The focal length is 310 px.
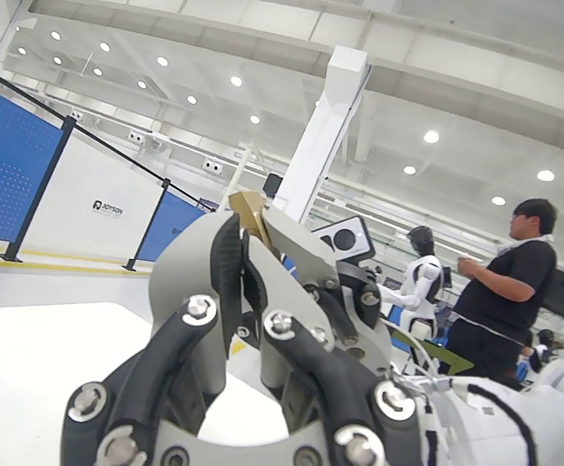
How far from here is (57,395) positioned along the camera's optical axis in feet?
1.111

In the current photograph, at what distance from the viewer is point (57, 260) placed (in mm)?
2527

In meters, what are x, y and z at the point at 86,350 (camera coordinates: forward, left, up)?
(0.461, 0.313, -0.188)

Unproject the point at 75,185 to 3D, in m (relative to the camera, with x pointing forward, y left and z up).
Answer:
(2.428, 1.710, 0.398)

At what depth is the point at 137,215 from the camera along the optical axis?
10.863 ft

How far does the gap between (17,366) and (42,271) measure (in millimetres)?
2328

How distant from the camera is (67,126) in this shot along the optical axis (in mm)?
2167

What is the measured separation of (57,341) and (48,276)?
7.159 feet

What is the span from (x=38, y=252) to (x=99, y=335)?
2437 millimetres

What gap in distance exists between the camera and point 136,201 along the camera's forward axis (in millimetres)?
3200

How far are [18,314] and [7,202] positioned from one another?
2.128 metres

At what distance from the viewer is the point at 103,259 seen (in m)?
3.075

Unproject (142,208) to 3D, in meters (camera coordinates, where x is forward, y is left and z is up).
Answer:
(3.340, 1.549, 0.274)

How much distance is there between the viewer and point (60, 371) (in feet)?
1.251

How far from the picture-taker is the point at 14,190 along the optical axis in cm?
195.8

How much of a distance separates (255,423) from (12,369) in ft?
1.180

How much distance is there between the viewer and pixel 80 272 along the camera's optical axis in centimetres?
252.5
